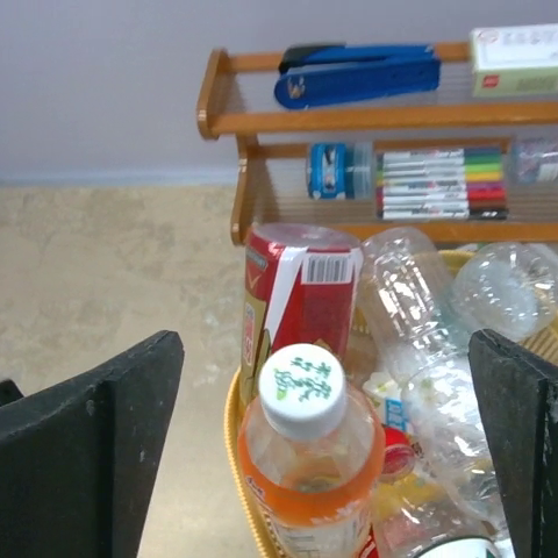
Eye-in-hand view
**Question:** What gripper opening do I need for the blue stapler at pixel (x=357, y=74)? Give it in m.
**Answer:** 0.051 meters

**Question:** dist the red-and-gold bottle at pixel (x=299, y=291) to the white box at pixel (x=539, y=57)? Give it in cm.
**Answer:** 31.1 centimeters

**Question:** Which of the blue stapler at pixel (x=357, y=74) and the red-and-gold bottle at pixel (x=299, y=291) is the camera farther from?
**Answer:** The blue stapler

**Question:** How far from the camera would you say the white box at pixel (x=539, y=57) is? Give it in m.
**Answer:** 0.426 meters

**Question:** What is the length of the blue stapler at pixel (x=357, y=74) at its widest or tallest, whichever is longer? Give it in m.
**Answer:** 0.148 meters

